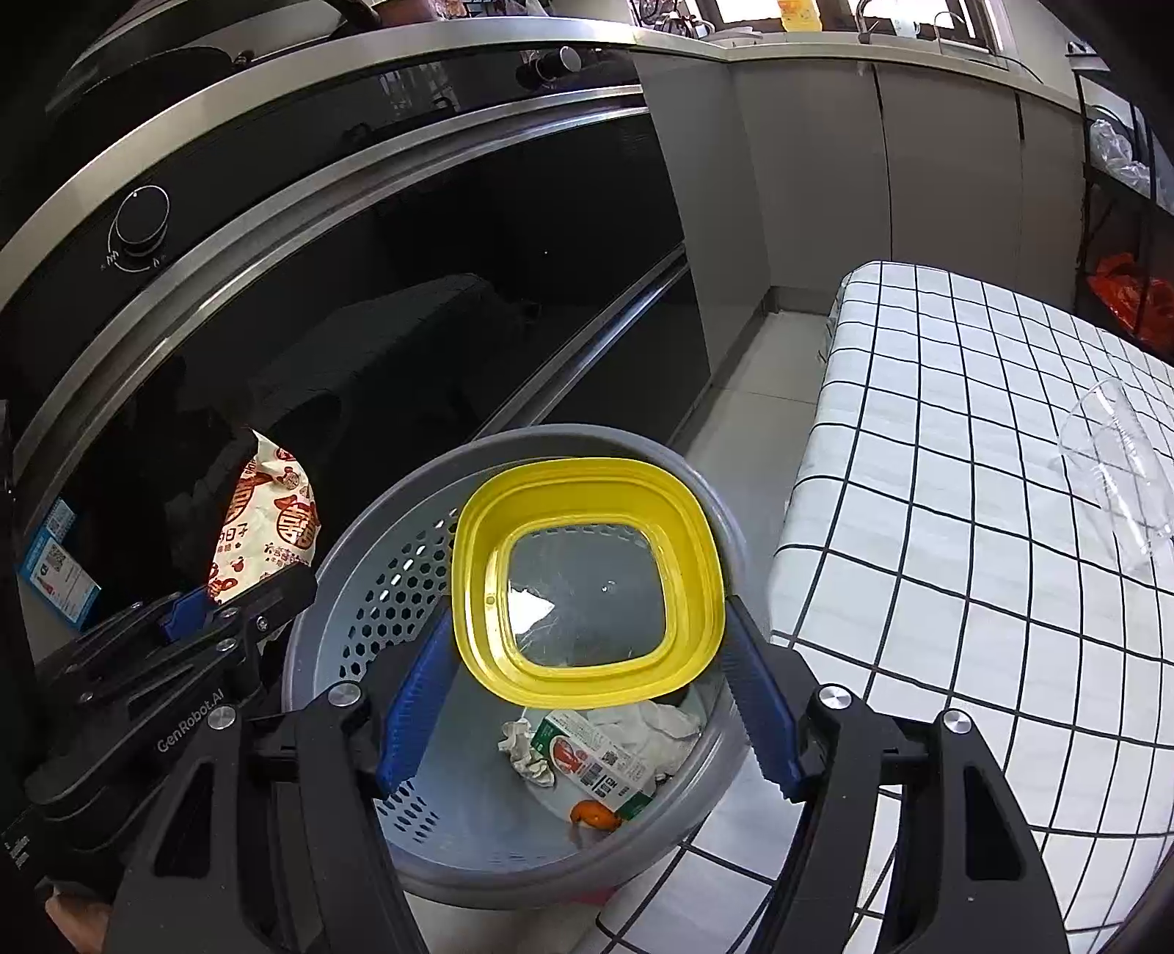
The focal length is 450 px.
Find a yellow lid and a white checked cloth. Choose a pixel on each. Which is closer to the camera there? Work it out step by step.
Yellow lid: pixel (593, 494), depth ≈ 13.2 cm
White checked cloth: pixel (943, 568), depth ≈ 16.5 cm
Comparison: 13.2 < 16.5
Answer: yellow lid
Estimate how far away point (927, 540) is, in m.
0.18
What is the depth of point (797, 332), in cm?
105.9
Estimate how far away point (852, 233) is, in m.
0.84
